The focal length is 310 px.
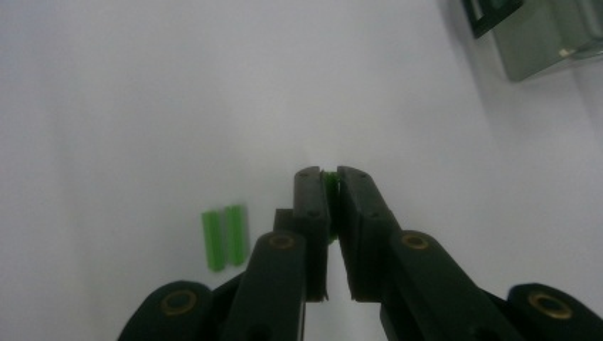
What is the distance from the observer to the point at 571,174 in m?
0.140

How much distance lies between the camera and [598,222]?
139 mm

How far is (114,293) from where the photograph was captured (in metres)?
0.134

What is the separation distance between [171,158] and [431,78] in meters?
0.124

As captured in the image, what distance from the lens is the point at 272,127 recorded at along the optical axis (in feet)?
0.456

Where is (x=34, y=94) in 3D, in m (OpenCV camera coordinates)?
(-0.121, -0.034, 0.139)

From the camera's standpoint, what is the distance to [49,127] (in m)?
0.138

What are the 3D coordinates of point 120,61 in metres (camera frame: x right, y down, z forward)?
(-0.083, -0.050, 0.141)

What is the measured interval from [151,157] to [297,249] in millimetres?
101

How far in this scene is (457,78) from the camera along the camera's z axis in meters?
0.143

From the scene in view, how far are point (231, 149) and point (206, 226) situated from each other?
35 millimetres

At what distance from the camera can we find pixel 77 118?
139 millimetres

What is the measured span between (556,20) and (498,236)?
8.7cm

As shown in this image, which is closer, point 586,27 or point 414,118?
point 586,27

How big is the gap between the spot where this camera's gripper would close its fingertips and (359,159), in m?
0.034

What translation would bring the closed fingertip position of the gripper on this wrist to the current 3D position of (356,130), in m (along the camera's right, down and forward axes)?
(0.016, -0.025, 0.027)

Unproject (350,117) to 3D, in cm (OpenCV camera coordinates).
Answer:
(2.2, -2.4, 14.0)

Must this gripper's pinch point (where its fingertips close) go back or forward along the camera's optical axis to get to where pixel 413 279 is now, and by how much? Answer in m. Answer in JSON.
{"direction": "back", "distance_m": 0.057}

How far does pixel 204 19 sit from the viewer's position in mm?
143

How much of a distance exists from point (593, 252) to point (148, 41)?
223 mm

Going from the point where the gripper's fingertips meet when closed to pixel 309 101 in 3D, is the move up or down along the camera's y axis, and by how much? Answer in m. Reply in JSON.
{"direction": "up", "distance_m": 0.038}

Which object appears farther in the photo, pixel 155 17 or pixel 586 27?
pixel 155 17

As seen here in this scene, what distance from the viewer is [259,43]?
5.59 inches

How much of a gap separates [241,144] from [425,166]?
84 mm
